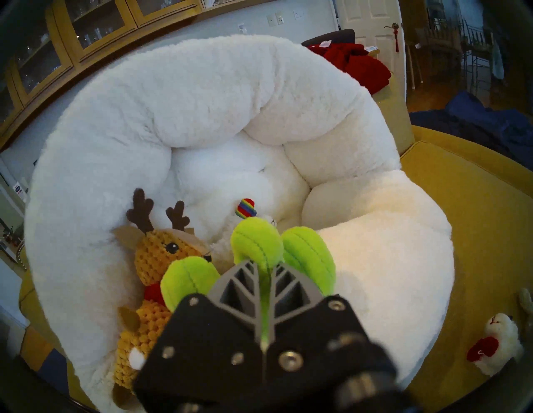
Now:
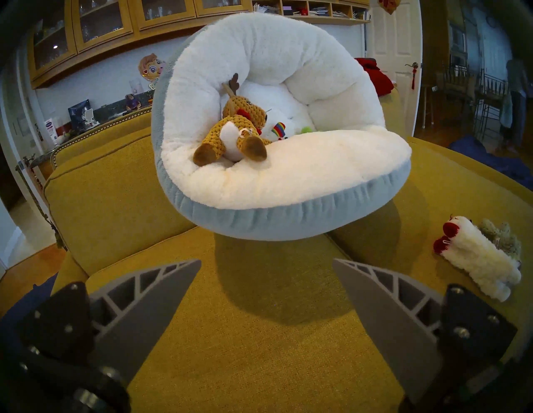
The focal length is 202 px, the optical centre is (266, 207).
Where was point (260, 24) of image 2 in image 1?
[147, 78]
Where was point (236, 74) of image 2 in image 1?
[137, 191]
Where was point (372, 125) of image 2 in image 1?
[384, 172]
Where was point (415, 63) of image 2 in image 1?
[395, 24]
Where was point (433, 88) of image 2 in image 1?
[417, 46]
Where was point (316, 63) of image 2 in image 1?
[281, 101]
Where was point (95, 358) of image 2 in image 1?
on the gripper
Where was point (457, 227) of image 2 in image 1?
[497, 343]
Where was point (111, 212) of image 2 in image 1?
hidden
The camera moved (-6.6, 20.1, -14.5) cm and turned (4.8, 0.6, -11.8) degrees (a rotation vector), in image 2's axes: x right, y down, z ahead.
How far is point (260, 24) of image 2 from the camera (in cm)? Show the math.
In image 1: (147, 78)
Lens distortion: too large to triangulate
Depth by eye ≈ 29.9 cm
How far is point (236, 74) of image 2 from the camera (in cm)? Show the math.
In image 1: (137, 191)
Lens distortion: too large to triangulate
Depth by eye ≈ 32.3 cm
